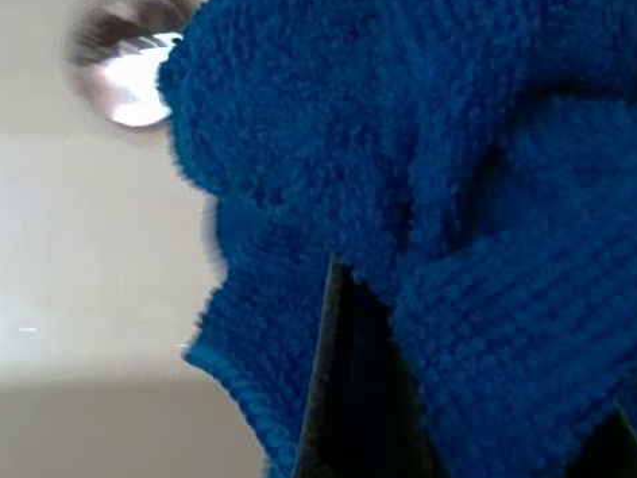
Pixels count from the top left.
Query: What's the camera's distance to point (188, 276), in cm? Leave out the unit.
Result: 42.0
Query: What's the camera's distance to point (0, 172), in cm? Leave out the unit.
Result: 45.7
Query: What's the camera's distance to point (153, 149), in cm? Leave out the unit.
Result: 43.0
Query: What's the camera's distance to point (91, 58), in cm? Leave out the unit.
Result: 43.2
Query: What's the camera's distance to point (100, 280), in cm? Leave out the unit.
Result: 44.0
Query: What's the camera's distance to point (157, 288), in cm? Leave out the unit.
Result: 42.8
